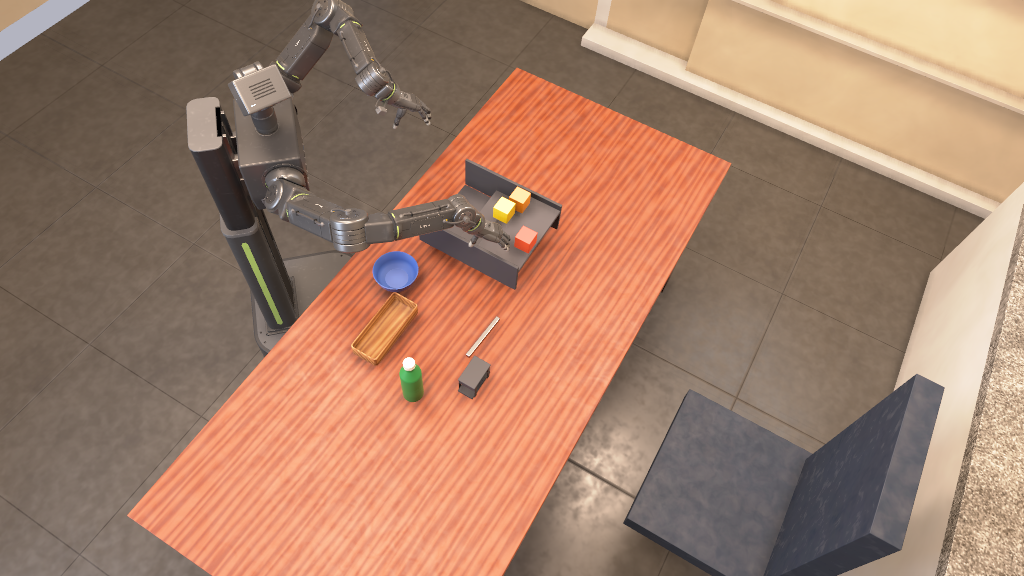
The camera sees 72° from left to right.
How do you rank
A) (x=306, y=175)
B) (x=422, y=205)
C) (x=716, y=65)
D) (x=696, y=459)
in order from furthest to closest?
(x=716, y=65) → (x=696, y=459) → (x=306, y=175) → (x=422, y=205)

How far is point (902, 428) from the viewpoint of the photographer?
1.652 m

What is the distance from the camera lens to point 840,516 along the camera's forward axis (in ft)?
5.693

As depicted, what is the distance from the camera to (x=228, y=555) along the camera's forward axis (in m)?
1.777

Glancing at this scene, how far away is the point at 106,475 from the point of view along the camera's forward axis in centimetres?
264.5

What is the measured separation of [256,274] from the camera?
2.383m

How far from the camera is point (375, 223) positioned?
174.9 centimetres

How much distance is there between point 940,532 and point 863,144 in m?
2.267

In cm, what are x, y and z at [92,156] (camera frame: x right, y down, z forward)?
(-202.8, -63.6, 342.9)

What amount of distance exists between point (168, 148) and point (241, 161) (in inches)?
72.67

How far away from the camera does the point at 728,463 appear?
226.9 cm

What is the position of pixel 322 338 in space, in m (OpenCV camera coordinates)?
(-0.563, 0.150, 2.107)

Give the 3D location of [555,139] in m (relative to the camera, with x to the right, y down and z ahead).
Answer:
(0.158, -0.540, 2.580)

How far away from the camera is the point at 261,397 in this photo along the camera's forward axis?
6.560 feet

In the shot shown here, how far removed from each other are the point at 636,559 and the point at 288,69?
2.048 metres

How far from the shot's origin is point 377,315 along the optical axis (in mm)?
2118

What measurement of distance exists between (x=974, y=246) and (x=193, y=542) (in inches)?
121.45

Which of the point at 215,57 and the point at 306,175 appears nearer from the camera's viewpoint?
the point at 306,175

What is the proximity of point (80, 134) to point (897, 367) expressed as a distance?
3979 mm

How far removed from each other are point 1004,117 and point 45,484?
4.268 meters

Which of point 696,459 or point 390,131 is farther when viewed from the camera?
point 390,131

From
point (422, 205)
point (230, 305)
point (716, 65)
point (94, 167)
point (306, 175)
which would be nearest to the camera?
point (422, 205)

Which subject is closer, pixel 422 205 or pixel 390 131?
pixel 422 205
